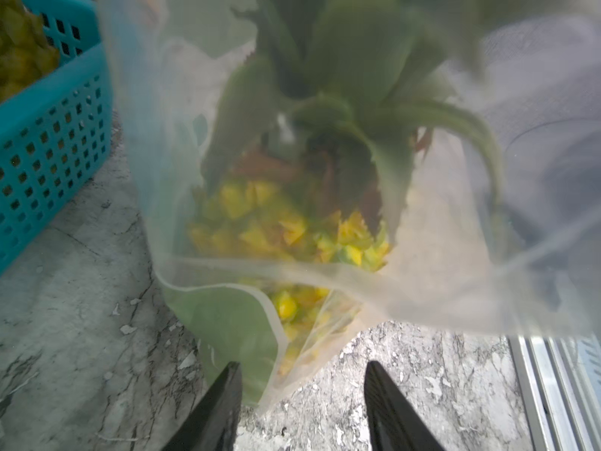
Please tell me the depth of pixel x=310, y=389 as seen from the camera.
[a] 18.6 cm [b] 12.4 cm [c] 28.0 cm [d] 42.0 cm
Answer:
a
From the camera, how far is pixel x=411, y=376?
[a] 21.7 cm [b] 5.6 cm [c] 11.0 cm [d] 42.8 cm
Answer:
a
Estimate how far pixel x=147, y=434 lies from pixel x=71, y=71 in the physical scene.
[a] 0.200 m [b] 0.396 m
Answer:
a
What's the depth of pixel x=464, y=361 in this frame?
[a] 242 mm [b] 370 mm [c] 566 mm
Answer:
a
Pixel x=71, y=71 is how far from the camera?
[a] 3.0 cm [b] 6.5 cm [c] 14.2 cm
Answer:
c
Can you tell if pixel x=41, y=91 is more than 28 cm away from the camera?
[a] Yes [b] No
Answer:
b
